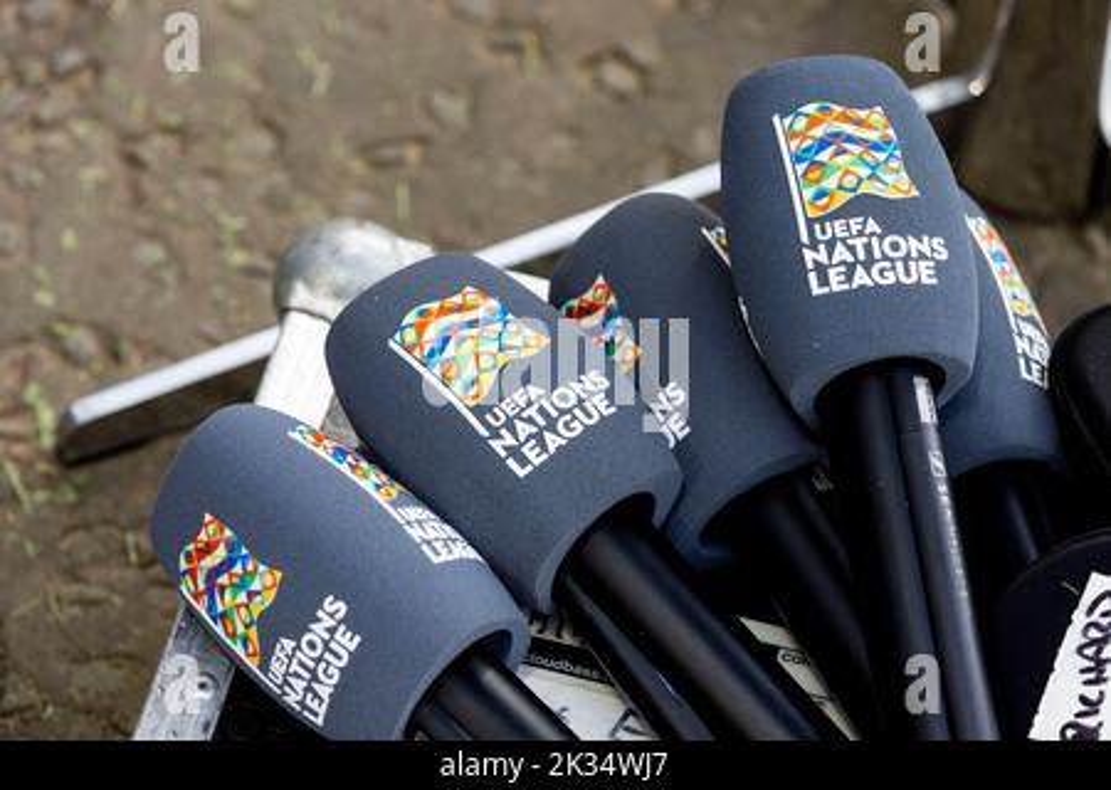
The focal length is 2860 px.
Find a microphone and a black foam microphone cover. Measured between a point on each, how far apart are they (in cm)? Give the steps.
Microphone: pixel (870, 344), depth ≈ 88.6 cm
Black foam microphone cover: pixel (324, 573), depth ≈ 87.7 cm
Difference across the image ≈ 18.3 cm
Depth difference = 88.6 - 87.7 = 0.9 cm
Distance = √(difference across the image² + depth difference²) = √(18.3² + 0.9²) = 18.3 cm
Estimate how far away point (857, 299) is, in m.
0.892
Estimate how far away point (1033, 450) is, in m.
0.931
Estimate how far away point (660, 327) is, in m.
0.948
